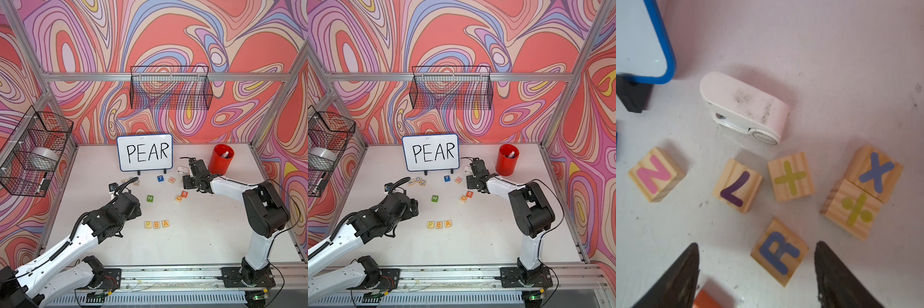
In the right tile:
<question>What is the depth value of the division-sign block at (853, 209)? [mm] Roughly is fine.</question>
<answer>125mm</answer>
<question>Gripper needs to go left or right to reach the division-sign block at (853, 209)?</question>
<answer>Right</answer>
